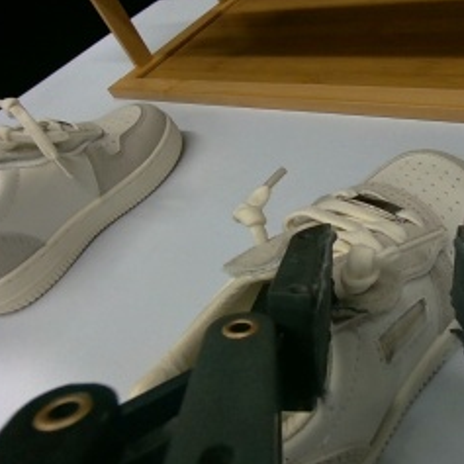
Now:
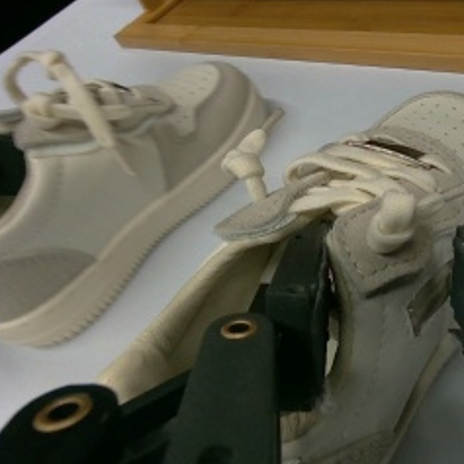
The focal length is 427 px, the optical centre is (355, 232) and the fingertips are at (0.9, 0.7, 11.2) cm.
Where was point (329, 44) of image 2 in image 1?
[284, 94]
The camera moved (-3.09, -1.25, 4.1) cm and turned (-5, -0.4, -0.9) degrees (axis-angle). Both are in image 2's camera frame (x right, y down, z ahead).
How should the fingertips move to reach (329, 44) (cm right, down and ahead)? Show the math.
In image 1: (284, 94)
Lens distortion: small
Without the rotation = (284, 94) rotated by (5, 0.4, 0.9) degrees = (287, 51)
Parallax in x = 287 - 329 = -42 px
Pixels from centre = 287 - 355 = -68 px
Depth = (focal length * move right - pixels from centre * move ahead) / parallax = (427 * (-3.09) - (-68) * 4.1) / (-42) = (-1319.43 - (-278.8)) / (-42) = -1040.63 / (-42) = 24.8 cm
Right of the camera = (x - centre x) * depth / focal length = (329 - 355) * 24.8 / 427 = -1.5 cm
Down from the camera = (y - centre y) * depth / focal length = (44 - 232) * 24.8 / 427 = -10.9 cm
Offset = (right, down, depth) - fingertips = (-1.5, -10.9, 24.8) - (0.9, 0.7, 11.2) = (-2.4, -11.6, 13.6) cm
Is that point where the fingertips would close? no
